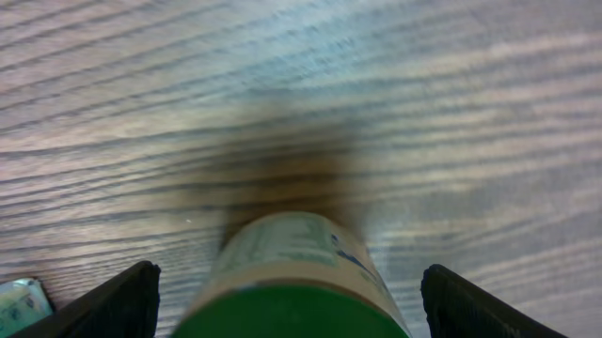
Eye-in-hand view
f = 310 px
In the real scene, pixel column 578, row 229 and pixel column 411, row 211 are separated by 7.2 centimeters, point to point.
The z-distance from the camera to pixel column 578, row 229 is 12.8 centimeters.
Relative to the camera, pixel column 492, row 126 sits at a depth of 12.2 centimeters.
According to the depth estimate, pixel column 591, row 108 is 12.2 centimeters from the camera.
